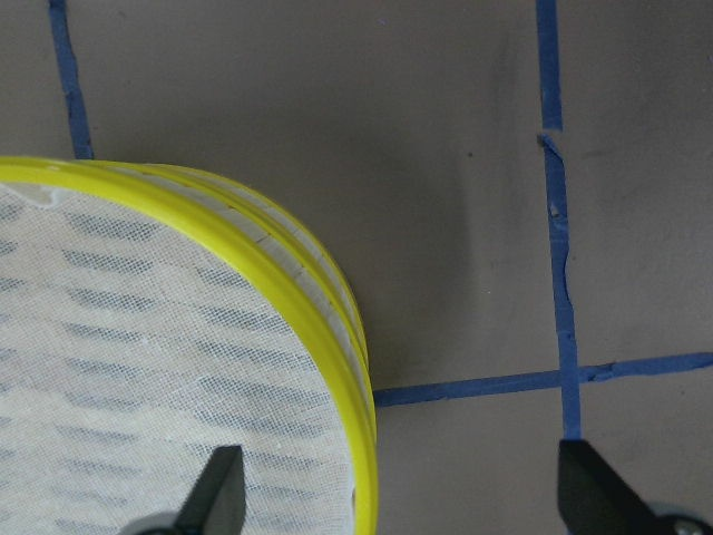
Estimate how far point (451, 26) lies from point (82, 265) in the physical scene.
About 20.1 cm.
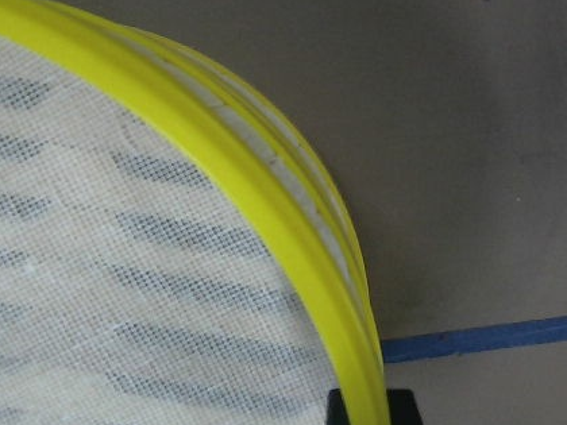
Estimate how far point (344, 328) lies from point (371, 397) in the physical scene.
About 1.6 cm.
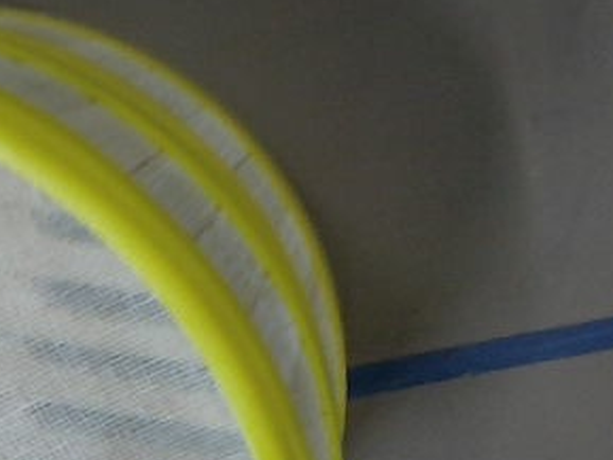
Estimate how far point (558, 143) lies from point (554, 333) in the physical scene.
About 5.8 cm.
